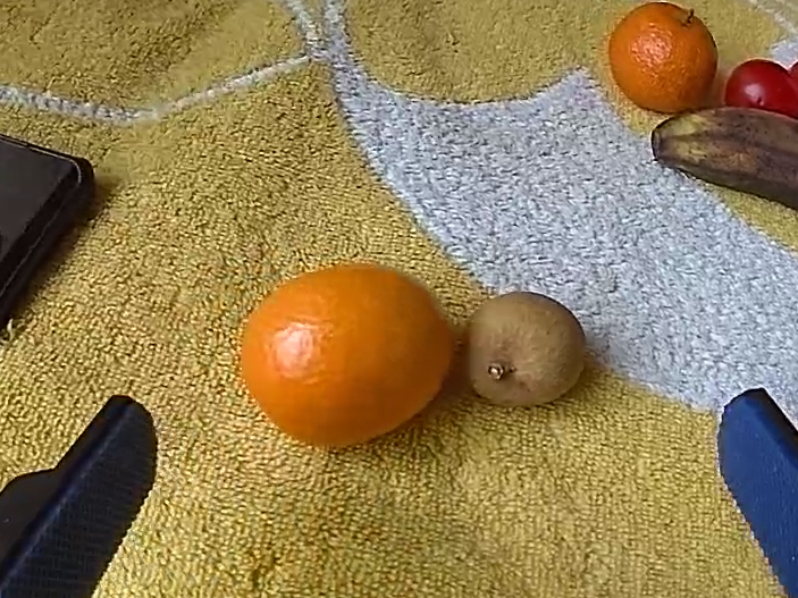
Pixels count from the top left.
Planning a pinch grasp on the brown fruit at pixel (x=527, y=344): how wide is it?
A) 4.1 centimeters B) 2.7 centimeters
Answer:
B
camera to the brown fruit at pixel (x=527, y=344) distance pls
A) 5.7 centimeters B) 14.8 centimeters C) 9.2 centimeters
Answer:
B
